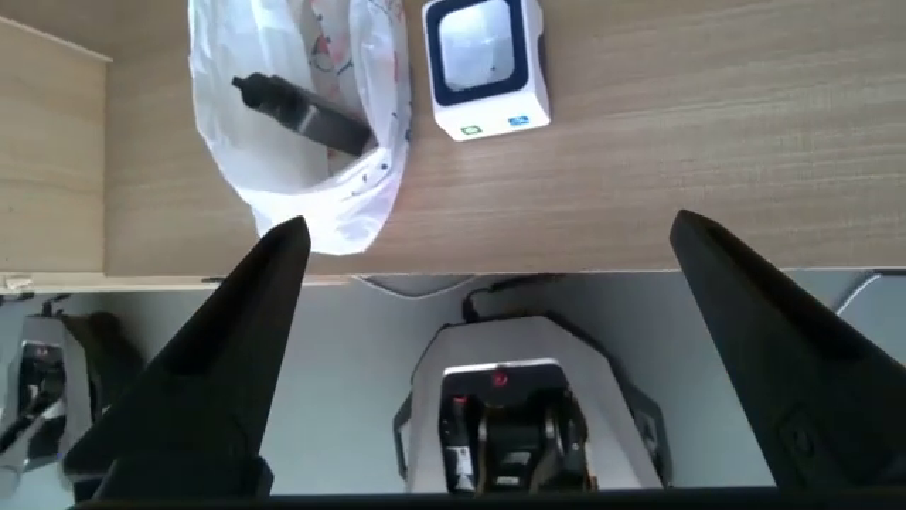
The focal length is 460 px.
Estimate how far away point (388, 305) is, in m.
1.302
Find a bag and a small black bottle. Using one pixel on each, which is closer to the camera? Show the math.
Bag: pixel (329, 43), depth ≈ 51.3 cm
Small black bottle: pixel (309, 115), depth ≈ 42.2 cm
Depths: 42.2 < 51.3
Closer: small black bottle
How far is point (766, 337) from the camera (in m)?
0.085
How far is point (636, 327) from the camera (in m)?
1.061
